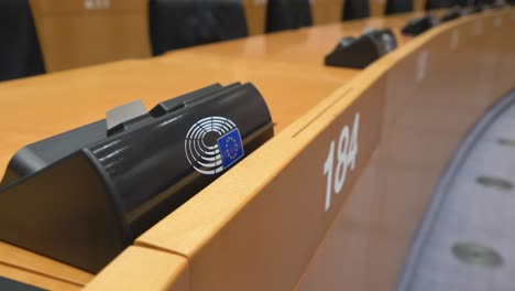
If you stretched a string from the printed number 184 at [341, 160] straight to the european parliament logo at [214, 144], how long would it be?
Answer: 25.2 cm
Who's closer to the camera, the printed number 184 or the european parliament logo at [214, 144]?
Answer: the european parliament logo
